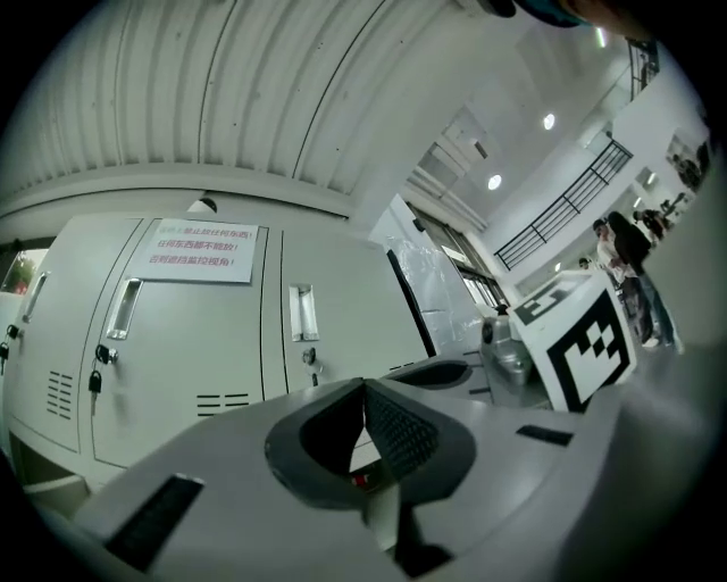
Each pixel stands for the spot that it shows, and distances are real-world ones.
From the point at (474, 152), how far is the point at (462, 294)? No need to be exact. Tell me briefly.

480 centimetres or so.

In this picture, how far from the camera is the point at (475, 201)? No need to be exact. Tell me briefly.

417 centimetres, roughly.

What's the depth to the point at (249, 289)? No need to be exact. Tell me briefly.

25 centimetres from the camera.

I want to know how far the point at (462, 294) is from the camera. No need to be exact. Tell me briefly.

Maybe 68 centimetres.

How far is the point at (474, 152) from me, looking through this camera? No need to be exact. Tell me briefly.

303 centimetres, roughly.

